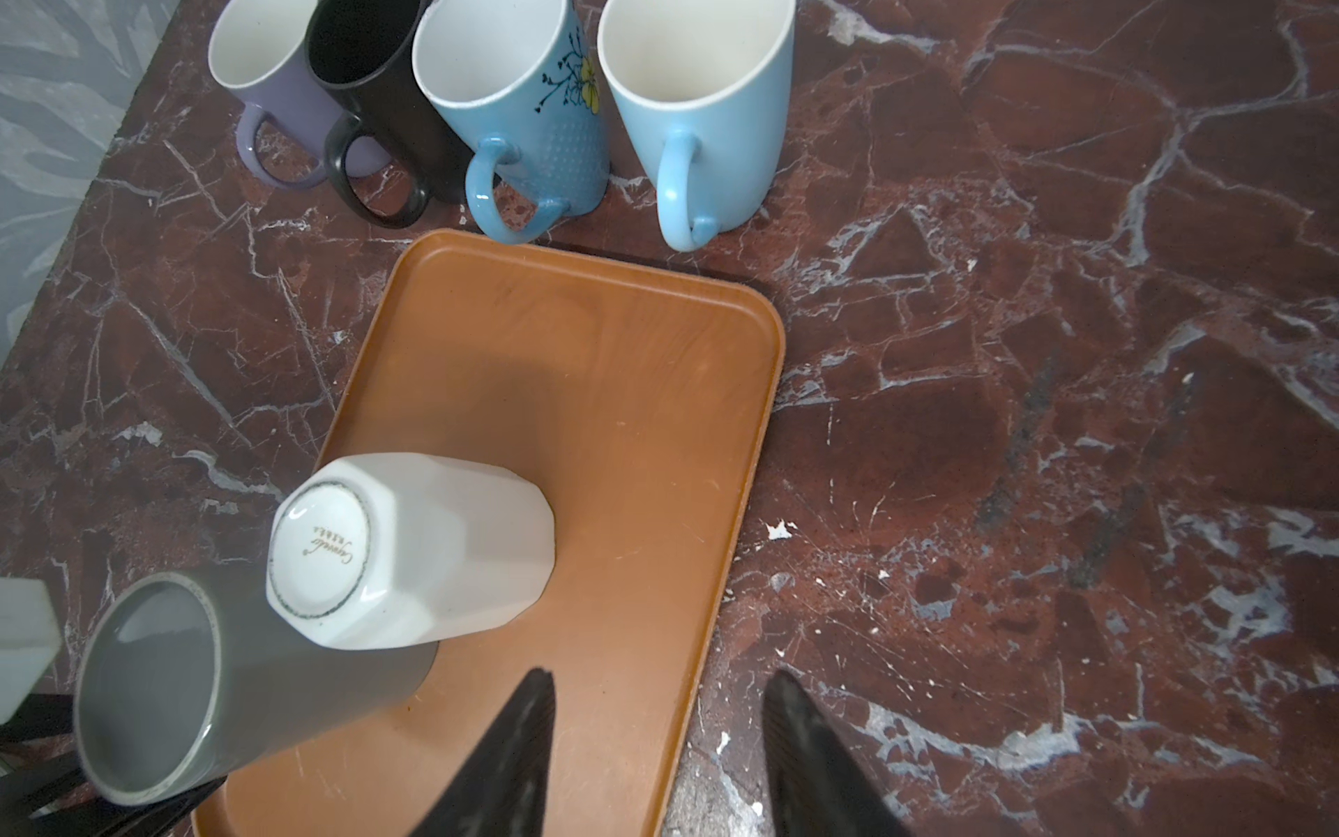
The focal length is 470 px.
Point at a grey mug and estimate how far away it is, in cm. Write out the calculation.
Location: (206, 687)
Edge pixels: (202, 567), (277, 750)
Apparent size = sqrt((277 - 202)^2 + (750 - 567)^2) = 198 px
Real size ≈ 7.9 cm
Depth = focal length * real size / apparent size = 470 * 7.9 / 198 = 18.8 cm
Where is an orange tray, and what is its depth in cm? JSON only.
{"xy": [588, 373], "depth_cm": 28.6}
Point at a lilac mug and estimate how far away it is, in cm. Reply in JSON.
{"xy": [272, 77], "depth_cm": 28.7}
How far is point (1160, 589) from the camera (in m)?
0.203
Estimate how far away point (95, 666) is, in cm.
18.4
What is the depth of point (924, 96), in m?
0.273
